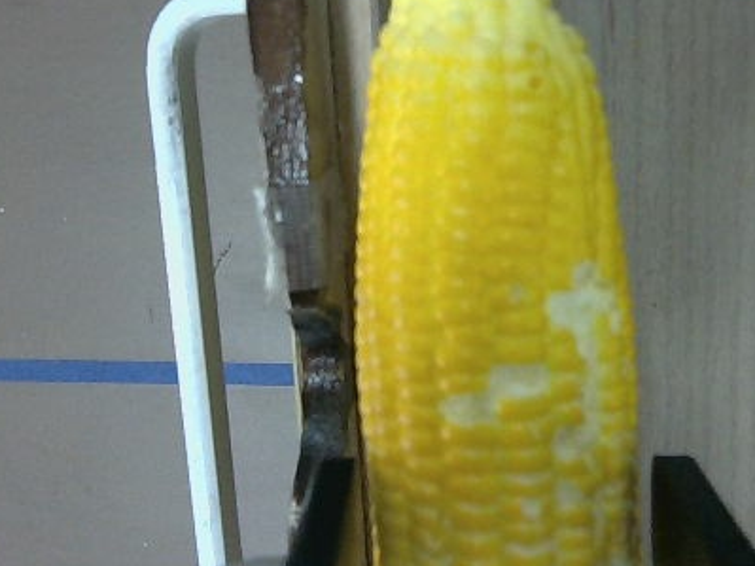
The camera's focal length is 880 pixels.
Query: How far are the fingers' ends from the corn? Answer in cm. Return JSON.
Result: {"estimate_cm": 5.4}
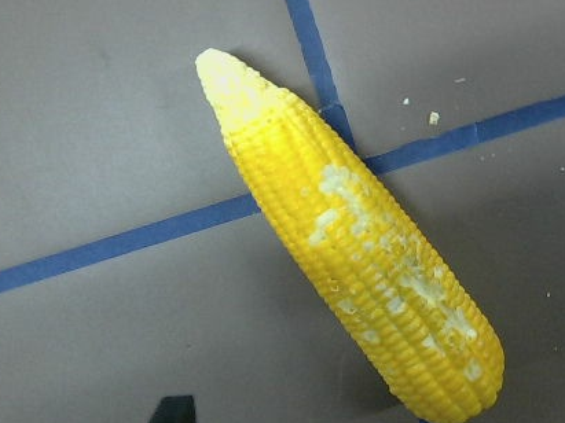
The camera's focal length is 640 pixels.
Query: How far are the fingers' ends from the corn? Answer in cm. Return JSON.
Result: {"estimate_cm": 9.2}
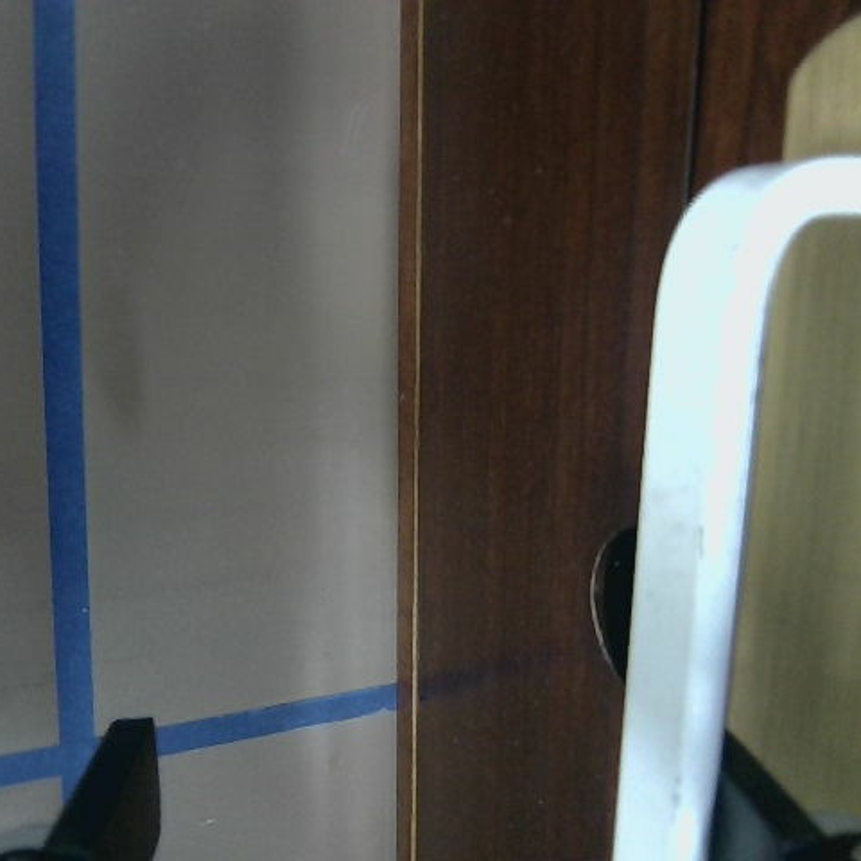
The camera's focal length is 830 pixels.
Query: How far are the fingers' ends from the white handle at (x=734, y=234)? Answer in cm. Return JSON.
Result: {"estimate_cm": 10.5}
